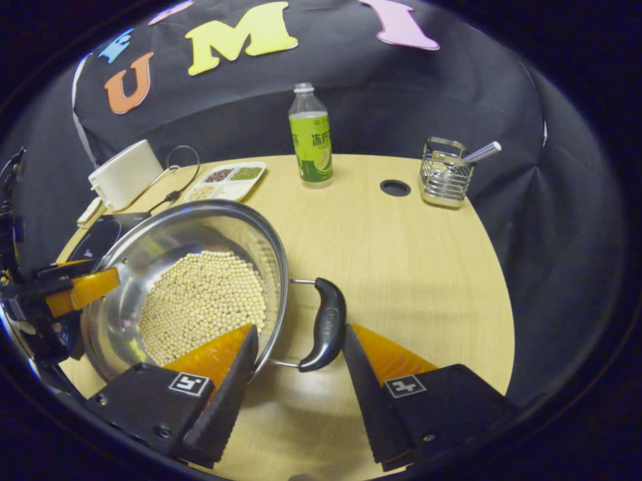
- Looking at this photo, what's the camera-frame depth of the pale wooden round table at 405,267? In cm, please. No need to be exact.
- ~24 cm
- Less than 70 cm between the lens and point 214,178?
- yes
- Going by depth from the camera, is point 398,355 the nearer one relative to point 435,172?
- yes
